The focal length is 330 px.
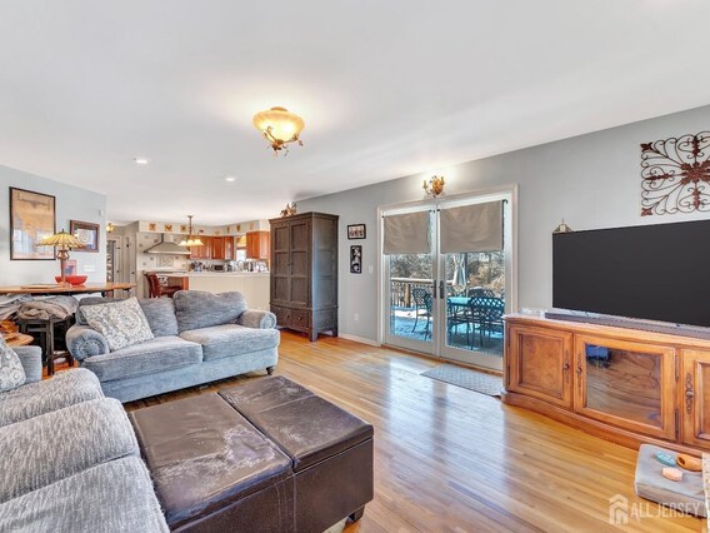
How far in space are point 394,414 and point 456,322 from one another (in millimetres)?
1869

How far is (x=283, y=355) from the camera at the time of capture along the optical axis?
4546 millimetres

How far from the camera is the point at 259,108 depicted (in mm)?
2617

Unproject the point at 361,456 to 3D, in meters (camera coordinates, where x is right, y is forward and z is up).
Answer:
(0.03, 1.64, -0.93)

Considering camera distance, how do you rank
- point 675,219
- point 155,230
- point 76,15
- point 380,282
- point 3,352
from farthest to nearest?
point 155,230
point 380,282
point 675,219
point 3,352
point 76,15

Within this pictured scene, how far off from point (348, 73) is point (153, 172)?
139 inches

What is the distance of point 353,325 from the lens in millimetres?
5558

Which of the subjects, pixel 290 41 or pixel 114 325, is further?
pixel 114 325

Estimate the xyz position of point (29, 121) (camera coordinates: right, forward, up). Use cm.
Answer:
(-281, 275, 124)

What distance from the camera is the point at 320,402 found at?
6.37 feet

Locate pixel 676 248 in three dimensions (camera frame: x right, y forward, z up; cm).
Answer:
(210, 228, 12)

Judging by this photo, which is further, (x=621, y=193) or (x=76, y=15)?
(x=621, y=193)

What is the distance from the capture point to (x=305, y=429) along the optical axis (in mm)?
1619

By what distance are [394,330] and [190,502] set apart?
13.4ft

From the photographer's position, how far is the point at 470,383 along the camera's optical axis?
140 inches

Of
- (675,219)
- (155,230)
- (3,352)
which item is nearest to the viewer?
(3,352)

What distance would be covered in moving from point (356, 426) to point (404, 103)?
227cm

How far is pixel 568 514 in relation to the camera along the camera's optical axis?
173 cm

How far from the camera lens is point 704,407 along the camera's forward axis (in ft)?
7.18

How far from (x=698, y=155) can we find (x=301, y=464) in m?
3.65

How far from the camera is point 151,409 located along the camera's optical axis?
1818mm

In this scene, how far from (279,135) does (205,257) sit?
9.30m

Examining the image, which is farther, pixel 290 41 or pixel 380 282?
pixel 380 282
